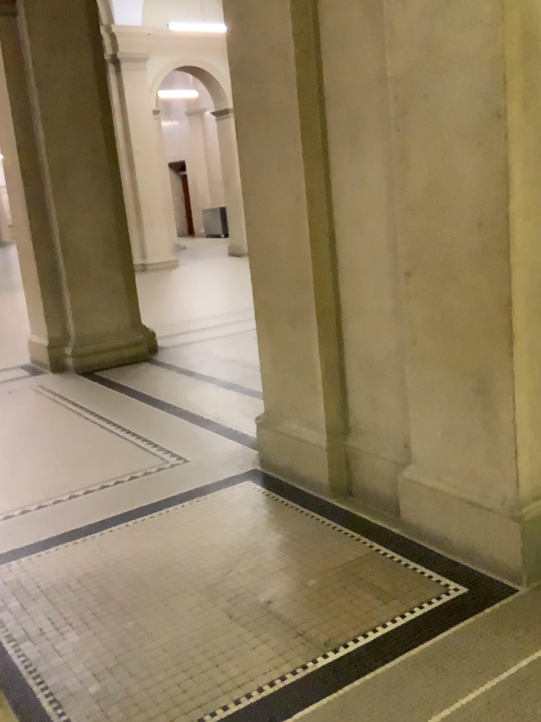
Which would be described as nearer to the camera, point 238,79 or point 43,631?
point 43,631

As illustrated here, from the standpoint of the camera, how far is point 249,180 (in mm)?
3620

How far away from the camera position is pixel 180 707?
2.20 m

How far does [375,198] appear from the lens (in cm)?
308

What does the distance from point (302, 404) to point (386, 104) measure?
1450mm

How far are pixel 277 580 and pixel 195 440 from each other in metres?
1.80

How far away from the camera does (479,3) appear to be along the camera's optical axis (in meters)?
2.35

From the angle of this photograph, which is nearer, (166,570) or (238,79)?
(166,570)

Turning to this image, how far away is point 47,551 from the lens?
3310 mm

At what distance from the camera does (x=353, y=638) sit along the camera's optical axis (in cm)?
244

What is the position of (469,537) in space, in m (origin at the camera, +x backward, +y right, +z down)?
(-2.84, 0.74, 0.65)

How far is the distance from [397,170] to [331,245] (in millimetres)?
626

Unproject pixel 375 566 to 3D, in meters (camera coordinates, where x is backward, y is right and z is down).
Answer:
(-2.89, 0.39, 0.77)

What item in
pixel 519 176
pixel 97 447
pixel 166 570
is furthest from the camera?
pixel 97 447

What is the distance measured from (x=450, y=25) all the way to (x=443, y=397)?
129 centimetres

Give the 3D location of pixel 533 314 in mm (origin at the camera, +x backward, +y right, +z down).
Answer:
(-2541, 880, -157)

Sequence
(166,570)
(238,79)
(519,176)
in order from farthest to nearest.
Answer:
(238,79) → (166,570) → (519,176)

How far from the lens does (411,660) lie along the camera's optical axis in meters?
2.31

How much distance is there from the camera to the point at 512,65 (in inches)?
95.0

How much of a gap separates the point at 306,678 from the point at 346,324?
162 centimetres

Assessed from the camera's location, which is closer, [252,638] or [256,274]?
[252,638]

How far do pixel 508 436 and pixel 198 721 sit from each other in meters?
1.34

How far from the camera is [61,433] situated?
4944mm
